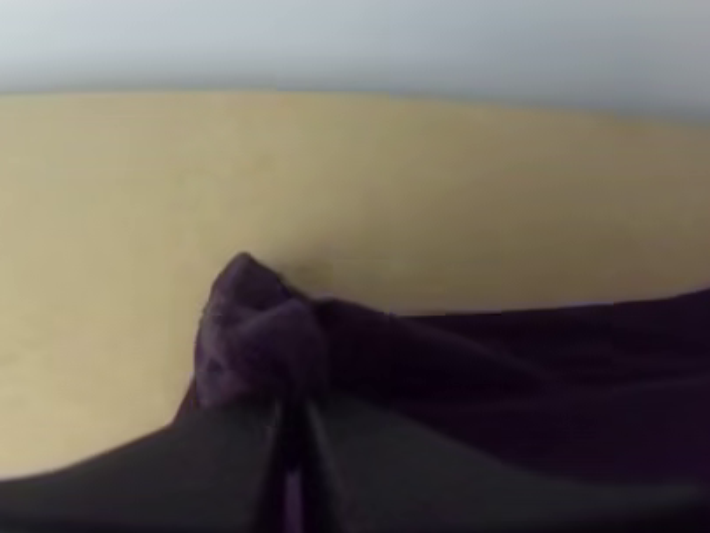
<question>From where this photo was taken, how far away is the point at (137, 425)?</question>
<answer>Approximately 8.6 in.</answer>
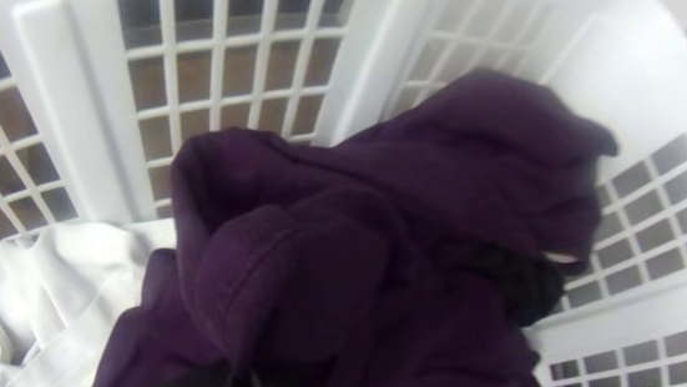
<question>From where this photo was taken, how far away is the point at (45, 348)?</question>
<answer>Approximately 7.7 in.</answer>
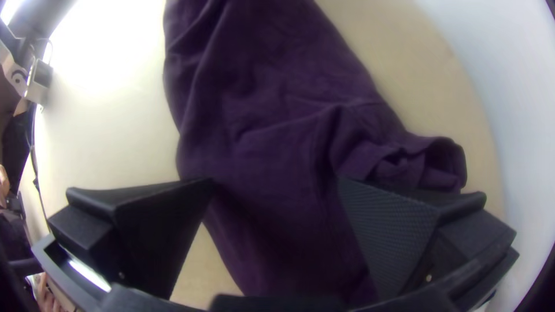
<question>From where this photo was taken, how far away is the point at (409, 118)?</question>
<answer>Approximately 6.7 in.</answer>
